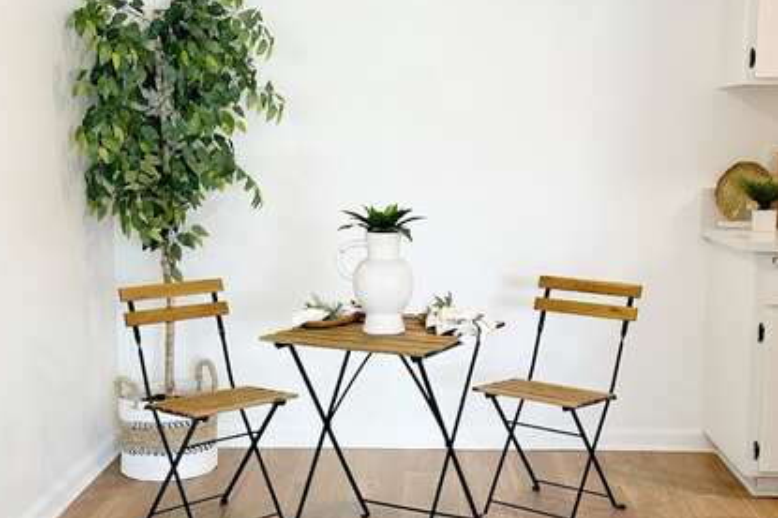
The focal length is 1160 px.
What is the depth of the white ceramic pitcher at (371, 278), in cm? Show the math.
Edges: (366, 232), (399, 333)
Physical size ≈ 33.7 cm
Size in pixels = √((399 − 366)² + (333 − 232)²) = 106 px
Distance from the camera = focal length × physical size / size in pixels = 1160 × 33.7 / 106 = 368.8 cm
